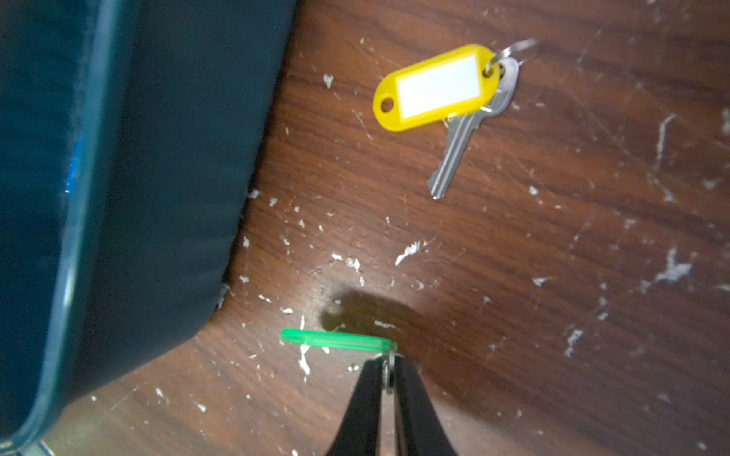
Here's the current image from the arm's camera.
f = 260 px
**Question:** What's the depth to pixel (109, 306) (centimeters)? Just the number.
**Answer:** 8

**Question:** Compute the norm of the vector from pixel (99, 314) to pixel (579, 406). Use centimeters. Just the number.
**Answer:** 16

**Question:** Find the depth of pixel (675, 244). Use centimeters. Just the number.
**Answer:** 8

**Question:** What distance is pixel (421, 415) from the camera at (centimeters)? Just the number.
**Answer:** 7

**Question:** Would you say pixel (579, 406) lies more than 5.9 cm from where the camera is? True or false?
**Answer:** true

**Question:** Depth reading at pixel (107, 263) (centimeters)? Just the number.
**Answer:** 8

**Question:** Judge whether pixel (99, 314) lies more than 4.3 cm away from the camera. True or false?
**Answer:** true

**Question:** Work out how far pixel (223, 96) is from the camera's viewpoint. Use centimeters. Just the number.
**Answer:** 9

